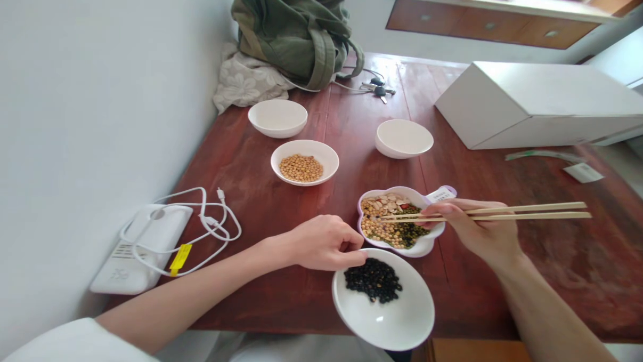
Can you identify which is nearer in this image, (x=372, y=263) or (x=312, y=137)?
(x=372, y=263)

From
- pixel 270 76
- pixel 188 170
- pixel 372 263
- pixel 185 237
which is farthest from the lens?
pixel 270 76

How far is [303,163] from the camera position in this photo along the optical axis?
338 mm

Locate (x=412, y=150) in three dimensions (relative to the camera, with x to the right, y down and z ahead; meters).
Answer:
(0.181, -0.080, 0.331)

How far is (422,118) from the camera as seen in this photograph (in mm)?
455

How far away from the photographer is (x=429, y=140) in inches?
13.42

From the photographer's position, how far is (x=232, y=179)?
327mm

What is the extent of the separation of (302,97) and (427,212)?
468 mm

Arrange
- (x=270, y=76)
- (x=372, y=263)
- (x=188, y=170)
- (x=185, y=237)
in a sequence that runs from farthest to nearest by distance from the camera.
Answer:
(x=270, y=76), (x=188, y=170), (x=185, y=237), (x=372, y=263)

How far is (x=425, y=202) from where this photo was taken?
29.2 cm

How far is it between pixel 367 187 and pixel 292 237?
0.188 m

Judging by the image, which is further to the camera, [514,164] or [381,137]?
[514,164]

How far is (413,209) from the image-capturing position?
0.303 m

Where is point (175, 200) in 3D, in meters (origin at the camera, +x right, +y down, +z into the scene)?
(-0.263, 0.045, 0.307)

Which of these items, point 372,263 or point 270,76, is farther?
point 270,76

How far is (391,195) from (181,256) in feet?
1.152

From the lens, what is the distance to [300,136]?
38.9 cm

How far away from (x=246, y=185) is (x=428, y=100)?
0.595 metres

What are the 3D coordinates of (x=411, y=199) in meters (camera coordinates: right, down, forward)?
(0.166, 0.045, 0.311)

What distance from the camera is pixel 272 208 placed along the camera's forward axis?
1.004 feet

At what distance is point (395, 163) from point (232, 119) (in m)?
0.405

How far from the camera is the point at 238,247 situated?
0.272 metres

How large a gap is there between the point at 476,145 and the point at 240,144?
536 mm
